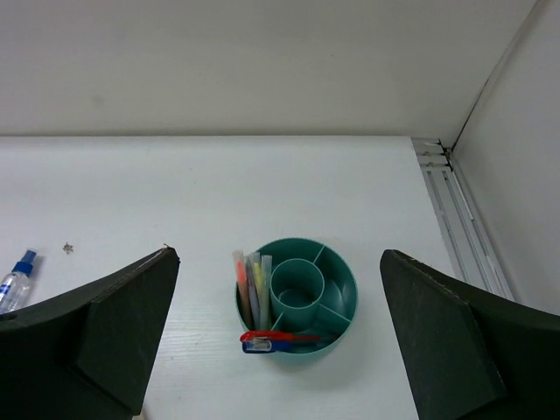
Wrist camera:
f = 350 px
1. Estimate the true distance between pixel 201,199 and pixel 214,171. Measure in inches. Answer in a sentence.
Pixel 201,199 and pixel 214,171 are 2.6in apart.
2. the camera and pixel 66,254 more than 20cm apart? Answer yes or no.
Yes
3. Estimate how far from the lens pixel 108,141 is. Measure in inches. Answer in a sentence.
Measured from the camera, pixel 108,141 is 27.2in away.
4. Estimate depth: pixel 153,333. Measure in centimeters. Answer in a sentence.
The distance from the camera to pixel 153,333 is 12.4cm.
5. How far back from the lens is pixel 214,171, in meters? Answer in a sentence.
Pixel 214,171 is at a depth of 0.645m.
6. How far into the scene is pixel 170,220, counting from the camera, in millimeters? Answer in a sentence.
Measured from the camera, pixel 170,220 is 584mm away.
